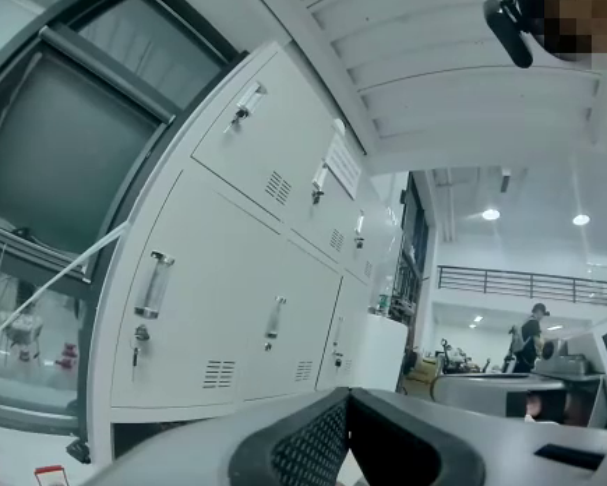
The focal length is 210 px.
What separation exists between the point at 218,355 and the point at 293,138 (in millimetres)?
564

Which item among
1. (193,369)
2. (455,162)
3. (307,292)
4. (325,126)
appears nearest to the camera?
(193,369)

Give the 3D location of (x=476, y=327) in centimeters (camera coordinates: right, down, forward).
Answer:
(398.2, 185.9, 357.5)

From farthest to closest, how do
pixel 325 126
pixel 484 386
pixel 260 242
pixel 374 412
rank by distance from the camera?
pixel 325 126, pixel 260 242, pixel 484 386, pixel 374 412

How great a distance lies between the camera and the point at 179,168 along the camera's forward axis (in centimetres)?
36.3

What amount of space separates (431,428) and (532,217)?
5868mm

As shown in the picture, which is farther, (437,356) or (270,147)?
(437,356)

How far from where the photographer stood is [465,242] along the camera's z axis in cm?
426.7

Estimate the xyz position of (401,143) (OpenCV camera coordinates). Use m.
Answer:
(0.839, -0.938, 1.734)

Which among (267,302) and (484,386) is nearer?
(484,386)

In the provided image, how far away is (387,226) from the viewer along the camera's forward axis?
3.640 feet

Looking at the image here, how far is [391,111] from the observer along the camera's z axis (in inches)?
63.34

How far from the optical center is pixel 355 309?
823 mm

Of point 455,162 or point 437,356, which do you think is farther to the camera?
point 437,356

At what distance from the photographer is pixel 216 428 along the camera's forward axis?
6.0 cm

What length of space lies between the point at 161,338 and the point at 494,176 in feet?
17.913

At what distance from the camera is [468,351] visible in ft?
11.595

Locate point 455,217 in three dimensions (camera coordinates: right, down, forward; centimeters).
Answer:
(372.5, -78.7, 445.0)

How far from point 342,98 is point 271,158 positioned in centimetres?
138.5

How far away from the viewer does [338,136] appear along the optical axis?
74.3 centimetres

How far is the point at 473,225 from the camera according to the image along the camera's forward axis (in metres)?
4.170

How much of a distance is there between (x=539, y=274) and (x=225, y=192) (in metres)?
6.122

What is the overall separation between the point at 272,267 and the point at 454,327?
5.261 m
